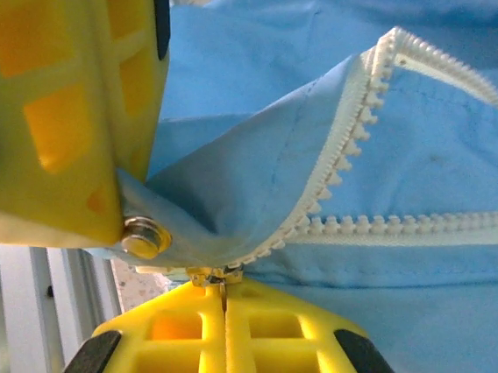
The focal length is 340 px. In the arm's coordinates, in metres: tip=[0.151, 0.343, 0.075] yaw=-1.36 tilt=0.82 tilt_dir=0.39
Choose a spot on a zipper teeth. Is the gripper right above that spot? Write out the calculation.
Zipper teeth: pixel (396, 42)
Spot straight below the gripper: (254, 290)
Offset right in the picture ≈ 0.049 m
Offset up in the picture ≈ 0.060 m
Picture right, in the arm's axes = (cos(yaw), sin(yaw)) = (cos(-1.36), sin(-1.36)) = (0.209, -0.978)
Picture up, in the arm's axes = (-sin(yaw), cos(yaw)) = (0.978, 0.209)
Move = offset right × picture right + offset up × picture up = 0.049 × (0.209, -0.978) + 0.060 × (0.978, 0.209) = (0.069, -0.035) m
Goal = tip + move = (0.151, 0.343) + (0.069, -0.035) = (0.220, 0.308) m
Length of the move = √(0.069² + (-0.035)²) = 0.077 m
Lined up (within 0.02 m)? 0.077 ≥ 0.02, so no
